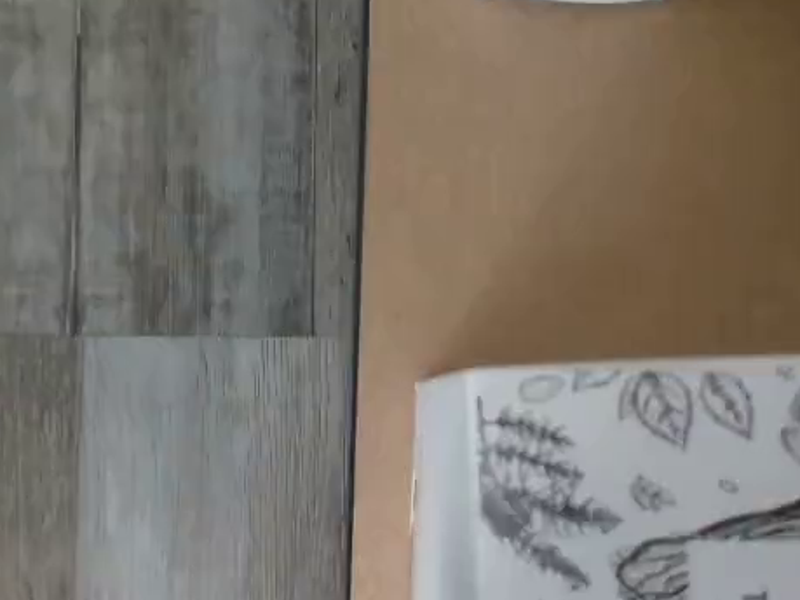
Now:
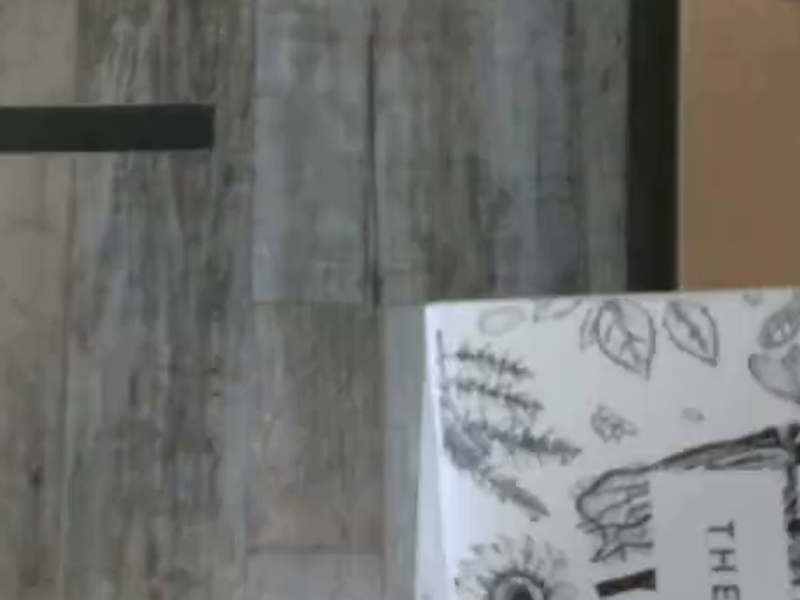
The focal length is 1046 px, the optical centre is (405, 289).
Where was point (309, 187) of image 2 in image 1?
[3, 203]
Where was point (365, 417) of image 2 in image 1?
[57, 462]
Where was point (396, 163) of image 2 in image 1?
[104, 177]
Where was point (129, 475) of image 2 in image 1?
out of view
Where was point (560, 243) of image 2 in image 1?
[286, 266]
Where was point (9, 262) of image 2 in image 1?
out of view
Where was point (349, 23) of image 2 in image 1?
[55, 23]
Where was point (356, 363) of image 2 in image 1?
[50, 401]
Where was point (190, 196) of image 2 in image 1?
out of view
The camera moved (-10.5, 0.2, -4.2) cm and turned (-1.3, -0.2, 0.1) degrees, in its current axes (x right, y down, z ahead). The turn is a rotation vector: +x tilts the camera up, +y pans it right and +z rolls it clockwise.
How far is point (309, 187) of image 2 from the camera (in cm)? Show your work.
Same point in image 1: (3, 203)
Lens distortion: small
Corrected for the turn = (3, 203) rotated by (1.3, 0.2, -0.1) degrees = (6, 180)
Parallax in x = 6 - 309 = -303 px
Pixels from centre = 6 - 405 = -399 px
Depth = (focal length × move right - pixels from centre × move ahead) / parallax = (1046 × (-10.5) - (-399) × (-4.2)) / (-303) = (-10983 - 1675.8) / (-303) = -12658.8 / (-303) = 41.8 cm
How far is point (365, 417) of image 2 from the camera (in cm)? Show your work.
Same point in image 1: (57, 462)
Lens distortion: small
Corrected for the turn = (57, 462) rotated by (1.3, 0.2, -0.1) degrees = (63, 438)
Parallax in x = 63 - 365 = -302 px
Pixels from centre = 63 - 405 = -342 px
Depth = (focal length × move right - pixels from centre × move ahead) / parallax = (1046 × (-10.5) - (-342) × (-4.2)) / (-302) = (-10983 - 1436.4) / (-302) = -12419.4 / (-302) = 41.1 cm
